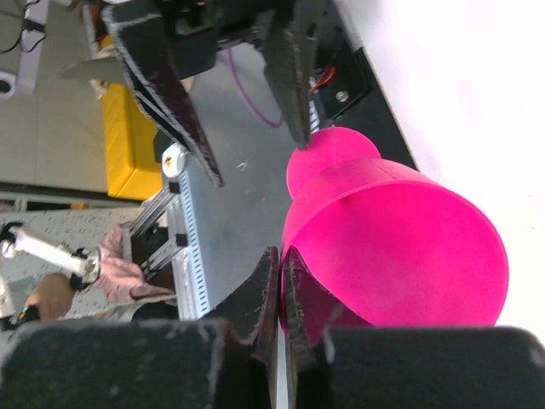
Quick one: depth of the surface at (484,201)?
I'd estimate 0.33 m.

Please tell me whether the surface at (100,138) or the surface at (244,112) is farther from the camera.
The surface at (100,138), it's more distant.

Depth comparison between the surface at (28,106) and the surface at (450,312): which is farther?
The surface at (28,106) is the farther one.

